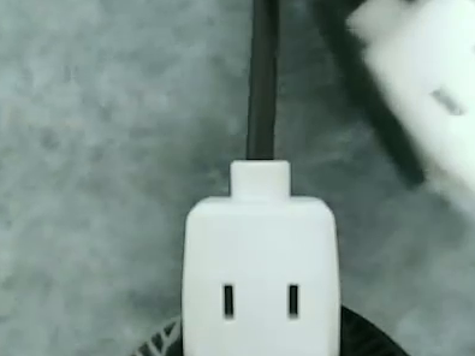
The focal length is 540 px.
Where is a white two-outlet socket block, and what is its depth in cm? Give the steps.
Position in the image: (260, 290)
Edges: (183, 307), (339, 307)
Size in pixels = 339 - 183 = 156 px
Real size ≈ 3.0 cm
Distance = focal length * real size / size in pixels = 540 * 3.0 / 156 = 10.4 cm
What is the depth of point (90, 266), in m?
0.127
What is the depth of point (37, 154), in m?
0.121
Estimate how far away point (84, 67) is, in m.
0.119
